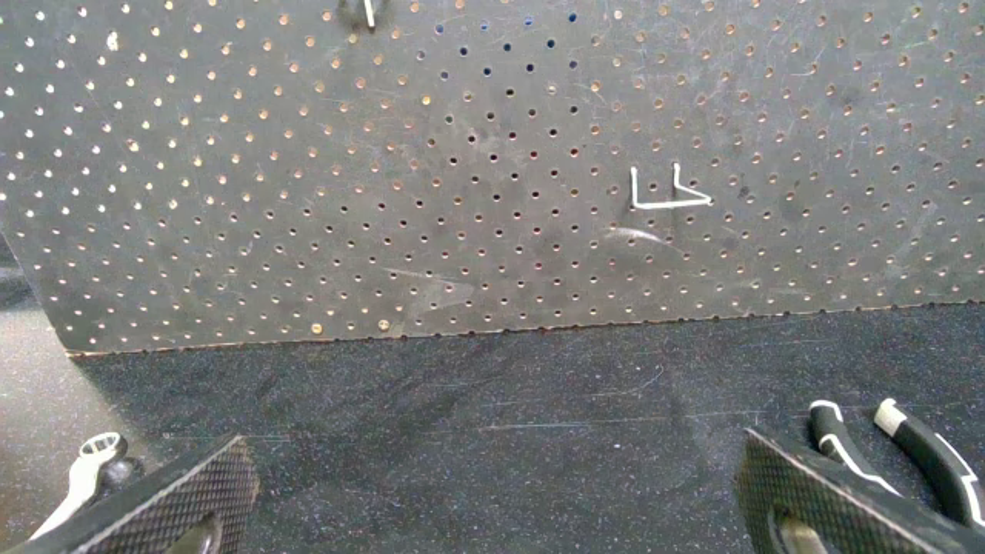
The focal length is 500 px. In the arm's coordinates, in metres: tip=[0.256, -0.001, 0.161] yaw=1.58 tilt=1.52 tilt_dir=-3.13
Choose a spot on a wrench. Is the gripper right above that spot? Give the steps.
Wrench: pixel (103, 448)
Where the gripper would land: below the image
Gap right in the image ≈ -0.254 m
Gap up in the image ≈ 0.134 m
Image right, in the arm's axes = (cos(yaw), sin(yaw)) = (cos(1.58), sin(1.58)) = (-0.009, 1.000)
Image up, in the arm's axes = (-sin(yaw), cos(yaw)) = (-1.000, -0.009)
Move = gap right · image right + gap up · image up = -0.254 · (-0.009, 1.000) + 0.134 · (-1.000, -0.009) = (-0.132, -0.255) m
Target = tip + move = (0.256, -0.001) + (-0.132, -0.255) = (0.124, -0.256) m
Length of the move = √((-0.132)² + (-0.255)²) = 0.287 m
Lined up (within 0.02 m)? 0.287 ≥ 0.02, so no
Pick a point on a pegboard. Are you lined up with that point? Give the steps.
Pegboard: pixel (296, 176)
Where the gripper would land: below the image
Gap right in the image ≈ -0.140 m
Gap up in the image ≈ 0.247 m
Image right, in the arm's axes = (cos(yaw), sin(yaw)) = (cos(1.58), sin(1.58)) = (-0.009, 1.000)
Image up, in the arm's axes = (-sin(yaw), cos(yaw)) = (-1.000, -0.009)
Move = gap right · image right + gap up · image up = -0.140 · (-0.009, 1.000) + 0.247 · (-1.000, -0.009) = (-0.246, -0.142) m
Target = tip + move = (0.256, -0.001) + (-0.246, -0.142) = (0.010, -0.143) m
Length of the move = √((-0.246)² + (-0.142)²) = 0.284 m
Lined up (within 0.02 m)? 0.284 ≥ 0.02, so no
